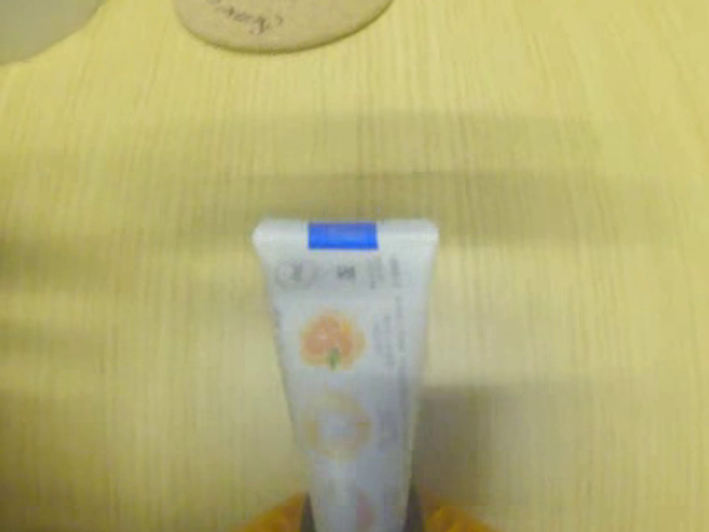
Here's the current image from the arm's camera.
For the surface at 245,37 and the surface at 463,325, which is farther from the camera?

The surface at 245,37

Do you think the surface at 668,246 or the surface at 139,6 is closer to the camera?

The surface at 668,246

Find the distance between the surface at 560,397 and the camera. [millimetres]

155 mm

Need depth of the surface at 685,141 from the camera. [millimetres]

184 mm

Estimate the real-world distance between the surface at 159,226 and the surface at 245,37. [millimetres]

89 mm

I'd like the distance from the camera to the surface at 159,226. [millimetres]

174 mm

